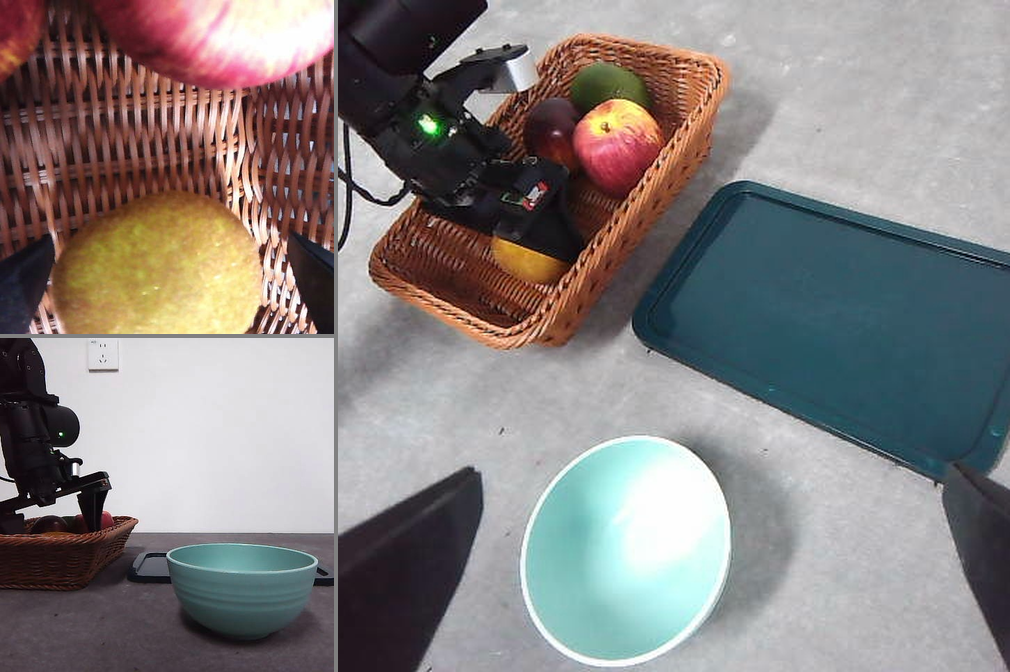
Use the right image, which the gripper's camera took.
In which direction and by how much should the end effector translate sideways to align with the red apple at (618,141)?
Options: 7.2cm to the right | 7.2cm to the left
7.2cm to the left
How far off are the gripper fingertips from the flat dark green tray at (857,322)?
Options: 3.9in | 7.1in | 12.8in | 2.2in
12.8in
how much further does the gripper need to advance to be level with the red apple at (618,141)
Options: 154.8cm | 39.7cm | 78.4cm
39.7cm
